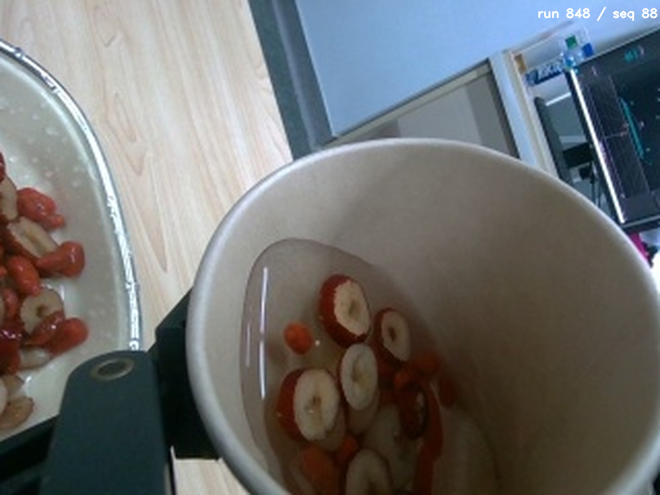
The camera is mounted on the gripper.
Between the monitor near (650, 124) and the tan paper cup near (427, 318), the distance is one hundred seventy-two centimetres.
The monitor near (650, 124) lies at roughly one hundred forty-one centimetres from the camera.
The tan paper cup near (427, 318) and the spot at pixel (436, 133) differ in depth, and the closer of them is the tan paper cup near (427, 318).
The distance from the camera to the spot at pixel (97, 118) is thirty-two centimetres.
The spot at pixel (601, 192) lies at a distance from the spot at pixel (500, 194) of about one hundred seventy-eight centimetres.
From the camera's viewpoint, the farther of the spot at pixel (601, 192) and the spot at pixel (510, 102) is the spot at pixel (601, 192).
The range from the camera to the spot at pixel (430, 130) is one hundred forty-seven centimetres.
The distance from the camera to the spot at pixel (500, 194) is nine centimetres.
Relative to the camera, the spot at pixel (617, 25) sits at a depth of one hundred twenty-nine centimetres.
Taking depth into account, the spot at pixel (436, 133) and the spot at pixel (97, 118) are one hundred twenty-nine centimetres apart.
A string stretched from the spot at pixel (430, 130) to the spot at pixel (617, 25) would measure sixty-four centimetres.
